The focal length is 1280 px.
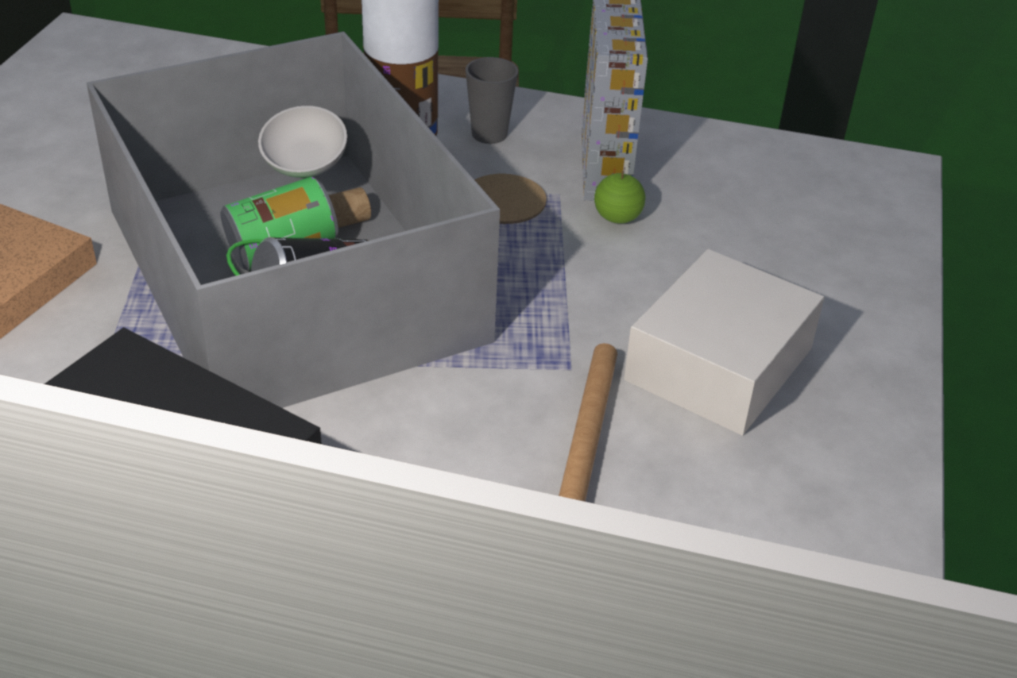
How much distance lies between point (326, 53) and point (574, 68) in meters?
2.337

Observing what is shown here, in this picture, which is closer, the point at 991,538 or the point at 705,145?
the point at 705,145

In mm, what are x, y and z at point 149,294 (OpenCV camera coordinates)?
(-389, -49, 1384)

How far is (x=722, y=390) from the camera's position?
1.236 meters

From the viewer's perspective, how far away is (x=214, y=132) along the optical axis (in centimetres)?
149.3

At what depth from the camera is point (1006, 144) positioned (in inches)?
138.71

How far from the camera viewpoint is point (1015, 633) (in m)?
0.704

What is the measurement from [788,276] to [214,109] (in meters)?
0.688

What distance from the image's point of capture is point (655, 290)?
1.424 meters

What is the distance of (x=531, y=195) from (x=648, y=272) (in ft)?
0.631

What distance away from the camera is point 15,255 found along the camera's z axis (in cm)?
136.6

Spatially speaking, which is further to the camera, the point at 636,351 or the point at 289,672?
the point at 636,351

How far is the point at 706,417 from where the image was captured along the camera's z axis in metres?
1.268

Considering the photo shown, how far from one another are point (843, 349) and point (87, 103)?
1018 millimetres

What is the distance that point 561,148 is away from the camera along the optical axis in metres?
1.643

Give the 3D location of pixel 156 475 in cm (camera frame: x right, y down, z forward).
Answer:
(-22.3, 8.7, 81.0)
